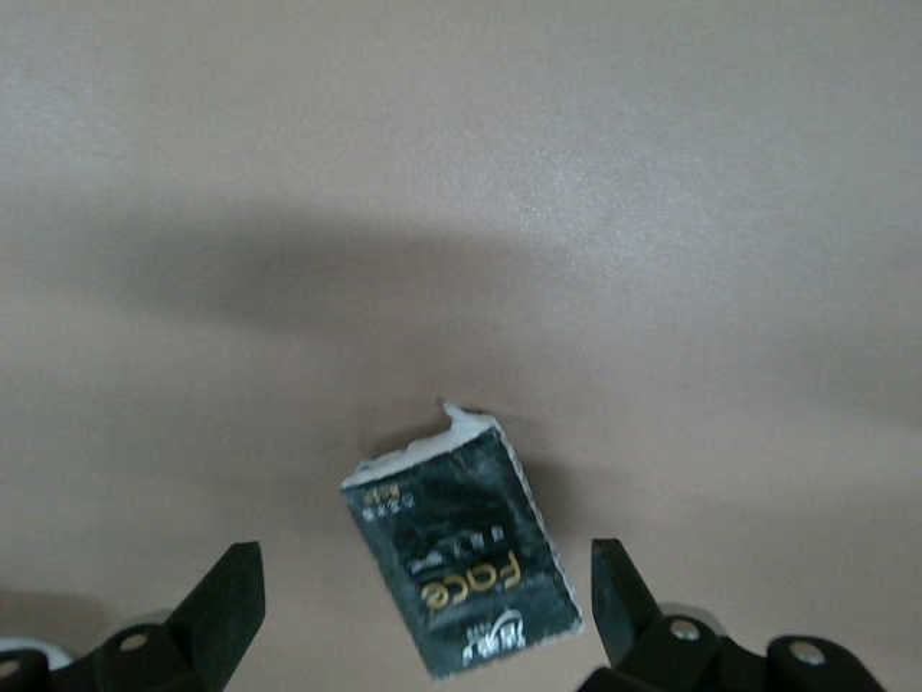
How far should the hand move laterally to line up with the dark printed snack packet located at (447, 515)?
0.6 cm right
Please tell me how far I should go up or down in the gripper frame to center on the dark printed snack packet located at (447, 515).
1.2 cm up
